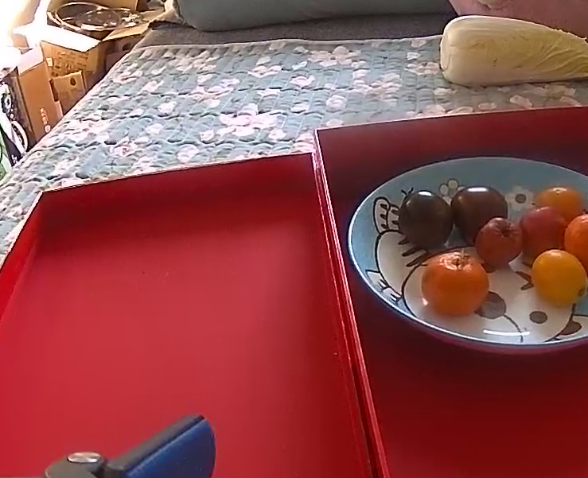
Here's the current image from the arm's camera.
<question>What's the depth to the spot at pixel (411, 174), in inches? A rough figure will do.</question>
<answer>17 in.</answer>
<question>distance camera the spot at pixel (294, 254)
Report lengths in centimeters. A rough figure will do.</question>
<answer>42 cm.</answer>
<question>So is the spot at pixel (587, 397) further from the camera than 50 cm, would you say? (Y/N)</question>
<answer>N.</answer>
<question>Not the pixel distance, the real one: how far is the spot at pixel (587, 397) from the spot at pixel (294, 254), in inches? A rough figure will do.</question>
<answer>9 in.</answer>
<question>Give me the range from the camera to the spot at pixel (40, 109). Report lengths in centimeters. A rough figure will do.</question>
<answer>171 cm.</answer>
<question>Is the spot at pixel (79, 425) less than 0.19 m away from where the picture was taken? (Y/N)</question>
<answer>N.</answer>
